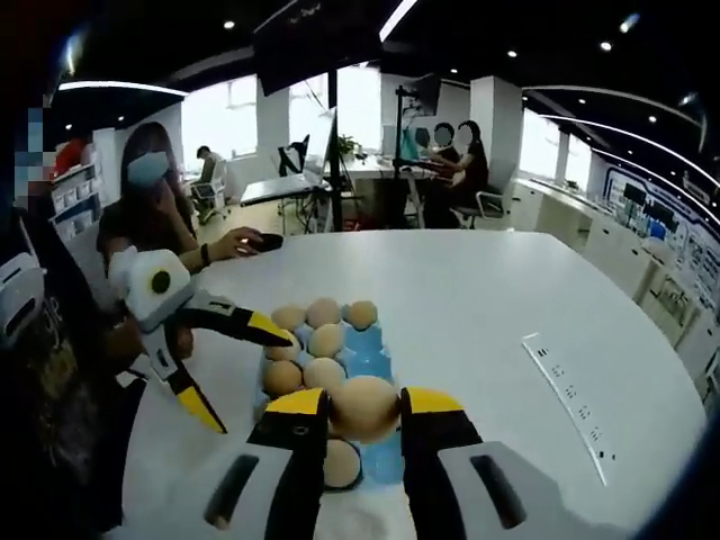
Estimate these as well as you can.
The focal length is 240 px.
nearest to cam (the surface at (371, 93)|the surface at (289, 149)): the surface at (289, 149)
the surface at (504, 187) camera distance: 1.8 metres
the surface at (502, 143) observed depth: 3.0 metres
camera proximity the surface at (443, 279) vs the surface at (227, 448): the surface at (227, 448)
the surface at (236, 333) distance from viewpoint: 0.2 metres
